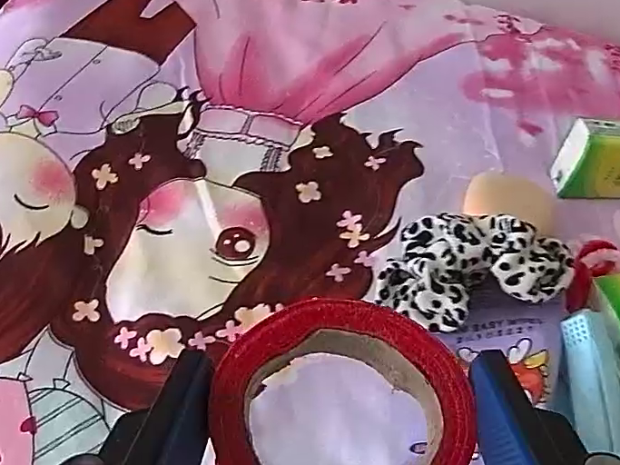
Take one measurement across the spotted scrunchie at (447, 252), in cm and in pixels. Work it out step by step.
Actual size ≈ 7.9 cm
Opposite edges: (379, 273), (572, 273)
Size in the image = 572 - 379 = 193 px
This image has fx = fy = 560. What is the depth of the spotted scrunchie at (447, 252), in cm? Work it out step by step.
Distance from the camera = focal length × actual size / size in the image = 560 × 7.9 / 193 = 22.9 cm
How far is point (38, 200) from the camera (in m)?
0.257
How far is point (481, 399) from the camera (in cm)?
10.9
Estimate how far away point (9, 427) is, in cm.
19.1
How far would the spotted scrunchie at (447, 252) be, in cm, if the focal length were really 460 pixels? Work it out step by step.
Distance from the camera = focal length × actual size / size in the image = 460 × 7.9 / 193 = 18.8 cm
